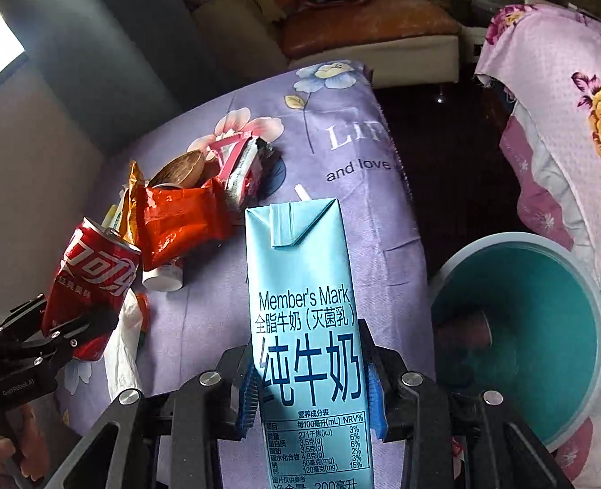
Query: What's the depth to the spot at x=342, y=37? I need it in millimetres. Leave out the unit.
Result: 721
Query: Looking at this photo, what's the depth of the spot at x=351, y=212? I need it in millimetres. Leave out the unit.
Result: 240
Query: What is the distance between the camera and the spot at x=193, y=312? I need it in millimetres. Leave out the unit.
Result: 247
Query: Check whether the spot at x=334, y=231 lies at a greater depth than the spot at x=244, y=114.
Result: no
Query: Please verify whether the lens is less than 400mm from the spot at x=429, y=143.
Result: no
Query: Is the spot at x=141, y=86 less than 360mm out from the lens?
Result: no
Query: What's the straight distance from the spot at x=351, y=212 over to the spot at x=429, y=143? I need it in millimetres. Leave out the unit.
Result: 865
